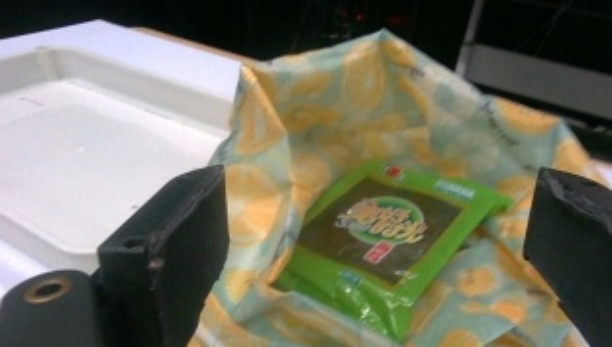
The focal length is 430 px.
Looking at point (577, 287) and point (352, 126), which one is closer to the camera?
point (577, 287)

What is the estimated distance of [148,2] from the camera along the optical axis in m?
1.532

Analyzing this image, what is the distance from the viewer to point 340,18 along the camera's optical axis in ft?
6.626

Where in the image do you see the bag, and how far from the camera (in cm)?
[352, 97], 28.9 cm

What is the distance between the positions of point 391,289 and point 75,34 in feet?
2.036

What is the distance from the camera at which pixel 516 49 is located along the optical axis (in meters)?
1.626

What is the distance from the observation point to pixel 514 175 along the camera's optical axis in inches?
11.69

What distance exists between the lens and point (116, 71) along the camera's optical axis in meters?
0.466

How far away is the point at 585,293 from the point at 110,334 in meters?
0.080

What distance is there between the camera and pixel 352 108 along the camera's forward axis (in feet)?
0.977

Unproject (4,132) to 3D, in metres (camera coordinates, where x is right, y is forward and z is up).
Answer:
(-0.271, 0.402, 0.037)

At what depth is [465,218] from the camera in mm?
275

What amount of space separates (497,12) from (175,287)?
183.3 cm

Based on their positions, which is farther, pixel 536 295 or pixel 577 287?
pixel 536 295

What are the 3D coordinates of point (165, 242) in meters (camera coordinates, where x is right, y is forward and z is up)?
(-0.021, 0.067, -0.011)

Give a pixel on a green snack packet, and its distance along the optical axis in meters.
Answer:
[381,234], 0.273 meters

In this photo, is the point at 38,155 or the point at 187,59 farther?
the point at 187,59

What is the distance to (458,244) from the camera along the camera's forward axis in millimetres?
256

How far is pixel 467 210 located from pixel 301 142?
13.1 centimetres
